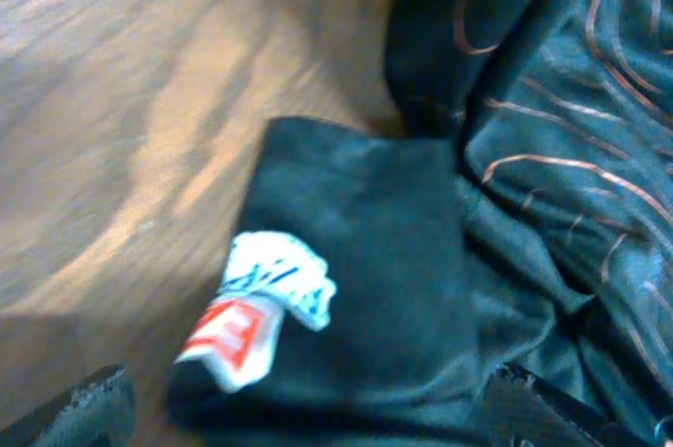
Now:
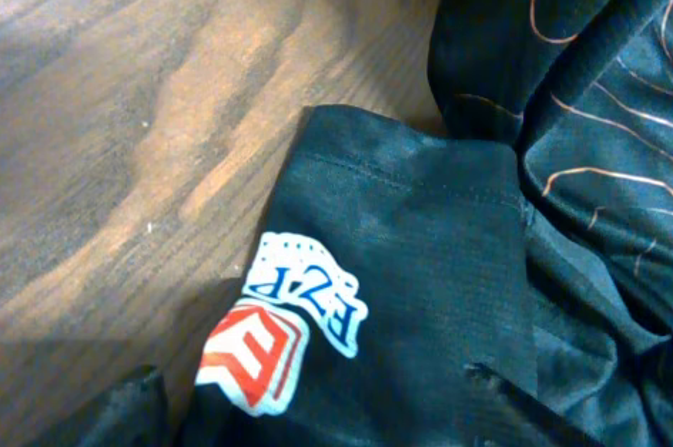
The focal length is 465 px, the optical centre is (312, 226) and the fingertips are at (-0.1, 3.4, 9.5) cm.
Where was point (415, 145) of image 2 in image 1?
[364, 147]
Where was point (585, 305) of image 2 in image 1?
[521, 273]
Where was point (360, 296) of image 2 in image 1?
[329, 276]
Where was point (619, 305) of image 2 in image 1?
[552, 272]
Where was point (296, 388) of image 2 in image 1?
[274, 357]
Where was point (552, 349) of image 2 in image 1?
[497, 313]
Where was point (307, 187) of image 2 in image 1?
[275, 189]
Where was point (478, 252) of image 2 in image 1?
[422, 235]
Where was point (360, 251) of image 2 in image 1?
[322, 240]
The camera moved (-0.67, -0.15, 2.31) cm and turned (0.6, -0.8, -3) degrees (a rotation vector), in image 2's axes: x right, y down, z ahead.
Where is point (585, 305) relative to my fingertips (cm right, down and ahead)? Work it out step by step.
In image 1: (521, 273)
Lens distortion: small
With the camera's turn undone = (521, 273) rotated by (-0.6, 0.8, 3) degrees = (526, 289)
Disparity in x = 526 - 585 = -59 px
Pixels from centre = 526 - 312 = 214 px
Depth = (focal length * move right - pixels from centre * move ahead) / disparity = (465 * (-0.67) - 214 * 2.31) / (-59) = (-311.55 - 494.34) / (-59) = -805.89 / (-59) = 13.7 cm
Right of the camera = (x - centre x) * depth / focal length = (585 - 312) * 13.7 / 465 = 8.0 cm
Down from the camera = (y - centre y) * depth / focal length = (305 - 226) * 13.7 / 465 = 2.3 cm
Offset = (right, down, depth) - fingertips = (8.0, 2.3, 13.7) - (-0.1, 3.4, 9.5) = (8.1, -1.1, 4.2) cm
If I closed now, would that point be between the fingertips? no
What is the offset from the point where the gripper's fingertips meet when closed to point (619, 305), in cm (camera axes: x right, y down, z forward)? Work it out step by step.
In image 1: (552, 272)
Lens distortion: small
With the camera's turn undone = (552, 272) rotated by (-0.6, 0.8, 3) degrees = (558, 290)
Disparity in x = 558 - 619 = -61 px
Pixels from centre = 558 - 312 = 246 px
Depth = (focal length * move right - pixels from centre * move ahead) / disparity = (465 * (-0.67) - 246 * 2.31) / (-61) = (-311.55 - 568.26) / (-61) = -879.81 / (-61) = 14.4 cm
Right of the camera = (x - centre x) * depth / focal length = (619 - 312) * 14.4 / 465 = 9.5 cm
Down from the camera = (y - centre y) * depth / focal length = (305 - 226) * 14.4 / 465 = 2.4 cm
Offset = (right, down, depth) - fingertips = (9.5, 2.4, 14.4) - (-0.1, 3.4, 9.5) = (9.6, -1.0, 4.9) cm
If I closed now, would that point be between the fingertips? no
